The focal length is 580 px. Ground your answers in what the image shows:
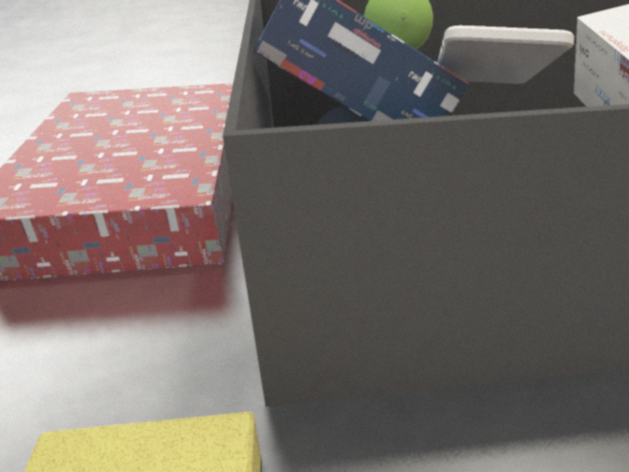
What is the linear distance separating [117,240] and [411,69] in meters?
0.253

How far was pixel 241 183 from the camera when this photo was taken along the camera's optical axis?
0.863ft

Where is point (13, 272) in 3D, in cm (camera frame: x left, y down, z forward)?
(23.2, 2.8, 46.3)

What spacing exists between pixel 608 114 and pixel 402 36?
291 mm

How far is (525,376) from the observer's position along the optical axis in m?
0.343

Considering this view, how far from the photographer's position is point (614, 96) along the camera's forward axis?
1.377 ft

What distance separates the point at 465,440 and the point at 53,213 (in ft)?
1.081

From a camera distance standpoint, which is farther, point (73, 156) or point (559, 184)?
point (73, 156)

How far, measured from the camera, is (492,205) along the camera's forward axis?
276mm

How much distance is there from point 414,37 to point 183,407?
14.38 inches

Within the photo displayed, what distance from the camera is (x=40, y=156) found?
0.530 m

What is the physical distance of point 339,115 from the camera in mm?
557

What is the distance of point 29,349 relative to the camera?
399mm

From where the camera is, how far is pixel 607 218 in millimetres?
284

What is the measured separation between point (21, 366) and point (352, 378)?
21.6cm

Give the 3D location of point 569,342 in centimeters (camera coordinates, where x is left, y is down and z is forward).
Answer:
(-14.9, 6.2, 32.9)

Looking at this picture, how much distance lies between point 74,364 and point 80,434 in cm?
10.6

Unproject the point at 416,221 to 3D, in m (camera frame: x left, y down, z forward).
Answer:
(-0.050, -0.007, 0.279)

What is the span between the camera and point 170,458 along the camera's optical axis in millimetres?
271
